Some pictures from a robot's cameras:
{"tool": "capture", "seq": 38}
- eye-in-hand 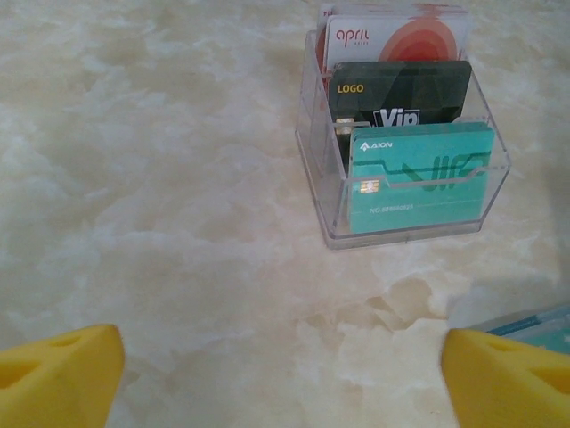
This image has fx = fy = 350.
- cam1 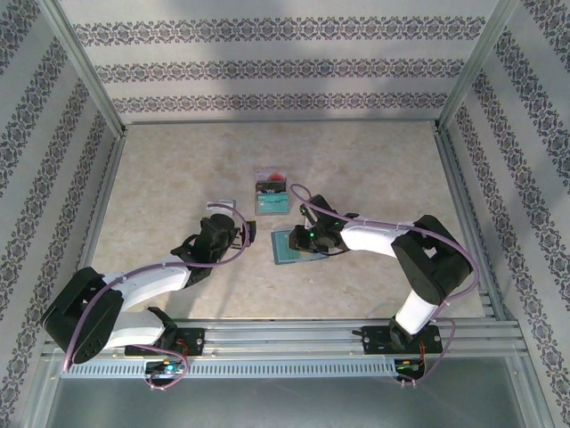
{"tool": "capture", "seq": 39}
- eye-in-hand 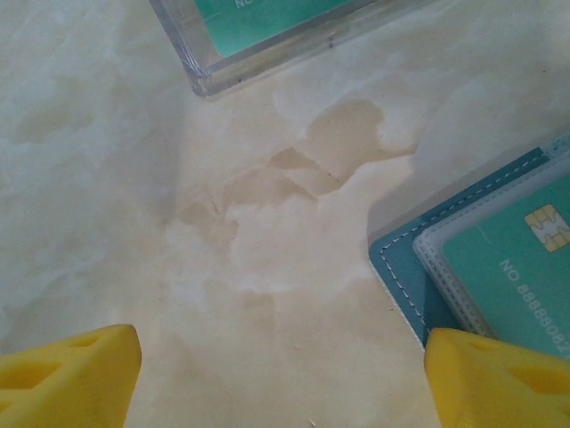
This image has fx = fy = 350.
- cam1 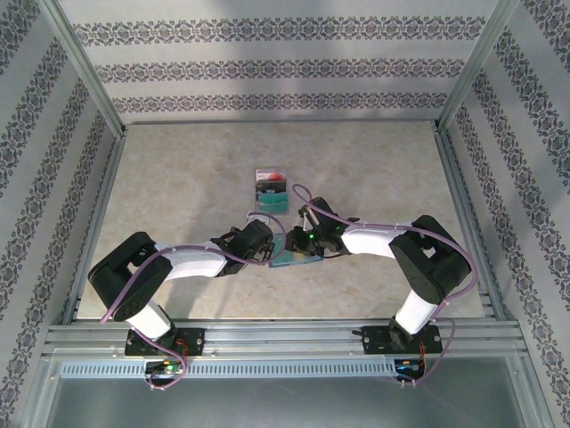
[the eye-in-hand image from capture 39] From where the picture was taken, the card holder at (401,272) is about 9.9 centimetres away.
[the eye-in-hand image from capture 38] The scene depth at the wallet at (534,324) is 19.4 centimetres.
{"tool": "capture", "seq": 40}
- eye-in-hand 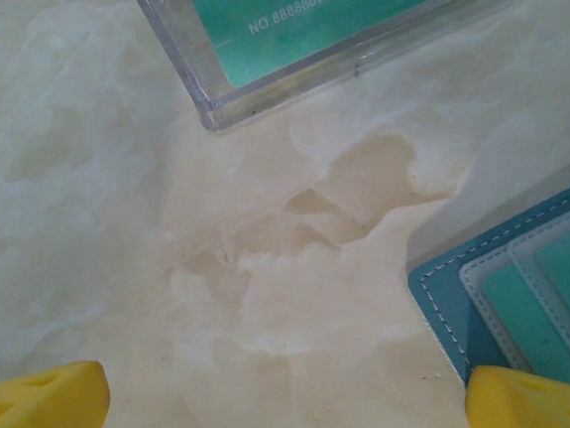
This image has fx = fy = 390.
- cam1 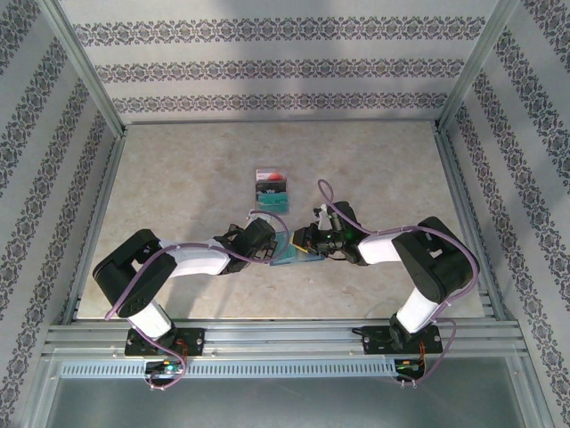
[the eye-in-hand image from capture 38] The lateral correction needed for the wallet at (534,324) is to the right.
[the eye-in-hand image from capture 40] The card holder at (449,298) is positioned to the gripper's right.
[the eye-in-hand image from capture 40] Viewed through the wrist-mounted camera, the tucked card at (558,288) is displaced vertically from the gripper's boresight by 2.2 centimetres up.
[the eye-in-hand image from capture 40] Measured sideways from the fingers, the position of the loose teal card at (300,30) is 0.4 centimetres right.
